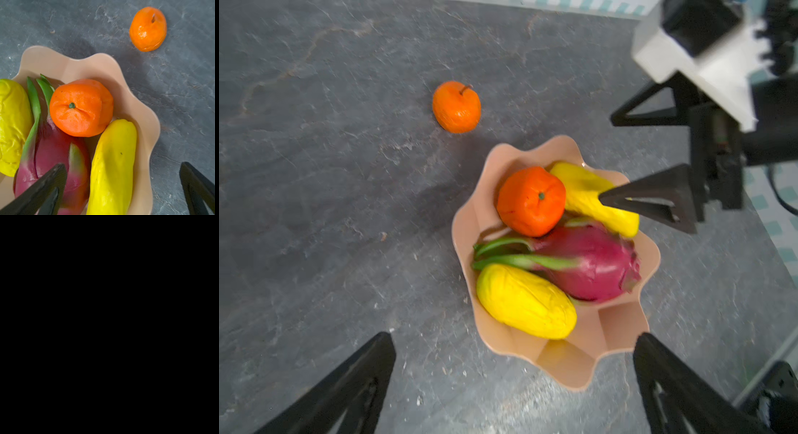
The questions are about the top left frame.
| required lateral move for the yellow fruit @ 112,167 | Left. |
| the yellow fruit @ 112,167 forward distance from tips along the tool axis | 1 in. |
